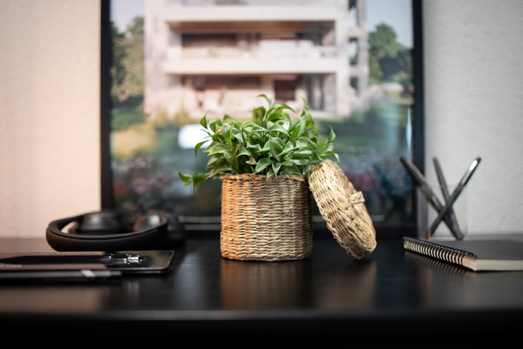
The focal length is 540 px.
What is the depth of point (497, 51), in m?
0.913
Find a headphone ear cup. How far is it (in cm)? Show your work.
Position in the image: (101, 223)
Edges: (69, 230), (122, 222)
Size in the image = √((122 − 69)² + (230 − 222)²) = 54 px
True size ≈ 7.9 cm
Depth = focal length × true size ÷ size in the image = 540 × 7.9 ÷ 54 = 79.0 cm
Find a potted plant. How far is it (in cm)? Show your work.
Position in the image: (263, 180)
Edges: (263, 94), (264, 259)
Size in the image = √((264 − 263)² + (259 − 94)²) = 165 px
True size ≈ 21.1 cm
Depth = focal length × true size ÷ size in the image = 540 × 21.1 ÷ 165 = 69.1 cm
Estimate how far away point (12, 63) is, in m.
0.918
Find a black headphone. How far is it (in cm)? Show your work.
Position in the image: (108, 232)
Edges: (45, 233), (168, 230)
Size in the image = √((168 − 45)² + (233 − 230)²) = 123 px
True size ≈ 17.0 cm
Depth = focal length × true size ÷ size in the image = 540 × 17.0 ÷ 123 = 74.6 cm
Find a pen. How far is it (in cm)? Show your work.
Position in the image: (446, 198)
Edges: (434, 156), (459, 239)
Size in the image = √((459 − 434)² + (239 − 156)²) = 87 px
True size ≈ 13.0 cm
Depth = focal length × true size ÷ size in the image = 540 × 13.0 ÷ 87 = 80.7 cm
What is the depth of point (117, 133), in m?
0.895
